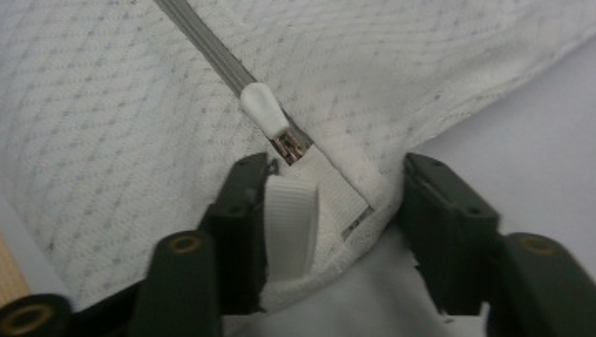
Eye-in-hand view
What's the range from the camera to point (x=405, y=319)?
1. 6.6 centimeters 2. 11.3 centimeters 3. 3.9 centimeters
Answer: 2.
Say the depth of point (x=399, y=15).
1. 14.1 centimeters 2. 9.3 centimeters 3. 6.2 centimeters 4. 4.1 centimeters
Answer: 1.
Depth reading at point (x=347, y=107)?
1. 20.2 centimeters 2. 12.7 centimeters 3. 8.0 centimeters 4. 5.0 centimeters
Answer: 2.
How far off is point (x=576, y=10) from whoever took this picture?
1. 13.3 centimeters 2. 22.1 centimeters
Answer: 1.
Give the 3D distance separating point (x=399, y=15) and point (x=98, y=140).
1. 12.2 centimeters 2. 6.3 centimeters 3. 3.3 centimeters 4. 23.7 centimeters
Answer: 1.
In this photo, does point (x=503, y=50) lie less than 32 centimeters from the point the shot was taken from?
1. Yes 2. No
Answer: 1.
